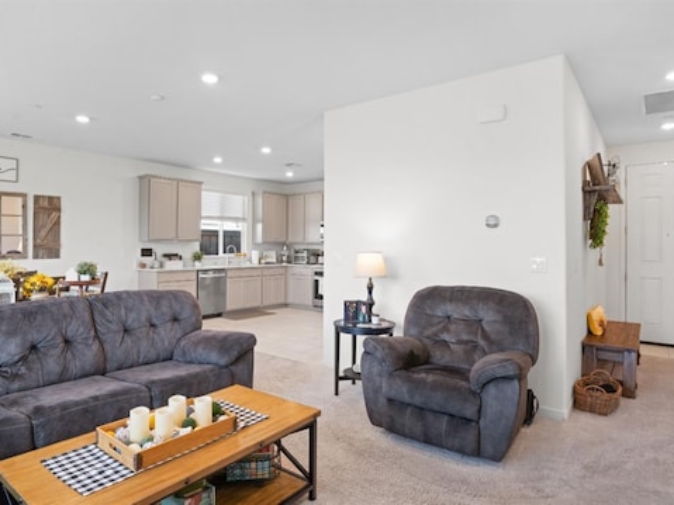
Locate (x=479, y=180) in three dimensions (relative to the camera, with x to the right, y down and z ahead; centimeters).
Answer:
(114, -58, 375)

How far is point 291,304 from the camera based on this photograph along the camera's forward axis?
30.0 ft

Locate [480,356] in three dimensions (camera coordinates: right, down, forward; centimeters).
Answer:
(97, 71, 315)

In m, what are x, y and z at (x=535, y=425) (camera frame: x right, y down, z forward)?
(1.40, 1.23, 3.32)

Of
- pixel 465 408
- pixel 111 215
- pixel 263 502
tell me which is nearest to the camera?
pixel 263 502

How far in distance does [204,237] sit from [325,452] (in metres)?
6.27

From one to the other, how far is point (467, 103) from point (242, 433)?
3107 millimetres

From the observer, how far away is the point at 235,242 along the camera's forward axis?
8.99 m

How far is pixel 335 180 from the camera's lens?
4565 millimetres

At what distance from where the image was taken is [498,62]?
349cm

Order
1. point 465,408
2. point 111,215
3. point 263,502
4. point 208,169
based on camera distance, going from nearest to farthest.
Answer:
point 263,502 < point 465,408 < point 111,215 < point 208,169

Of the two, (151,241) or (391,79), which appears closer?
(391,79)

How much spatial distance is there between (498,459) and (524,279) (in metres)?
1.44

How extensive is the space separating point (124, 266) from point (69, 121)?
2657 mm

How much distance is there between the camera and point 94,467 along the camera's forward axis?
1.63 metres

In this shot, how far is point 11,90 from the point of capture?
3838 millimetres

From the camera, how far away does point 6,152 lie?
550cm

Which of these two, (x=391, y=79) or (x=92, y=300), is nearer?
(x=92, y=300)

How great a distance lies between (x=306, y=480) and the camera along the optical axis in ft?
7.34

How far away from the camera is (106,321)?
3047 mm

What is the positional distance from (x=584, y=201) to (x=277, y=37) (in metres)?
3.00

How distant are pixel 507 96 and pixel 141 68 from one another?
2.87m

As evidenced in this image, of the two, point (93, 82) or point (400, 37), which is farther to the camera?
point (93, 82)
